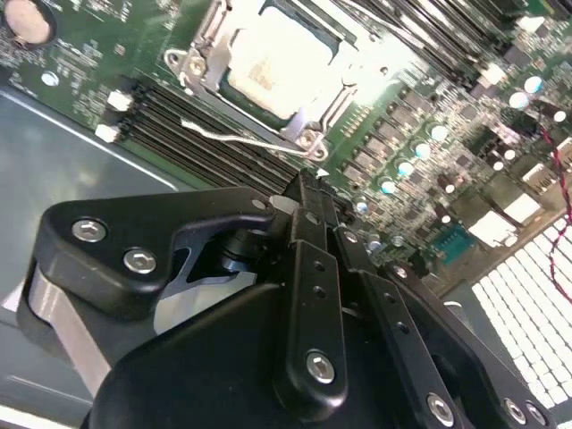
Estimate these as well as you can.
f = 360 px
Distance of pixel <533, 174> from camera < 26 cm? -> Yep
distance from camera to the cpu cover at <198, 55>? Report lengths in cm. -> It's about 17.7 cm away.
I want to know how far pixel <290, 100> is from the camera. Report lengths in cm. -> The camera is 18.5 cm from pixel <290, 100>.
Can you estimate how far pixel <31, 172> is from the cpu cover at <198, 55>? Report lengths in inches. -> Straight line: 5.0 in.
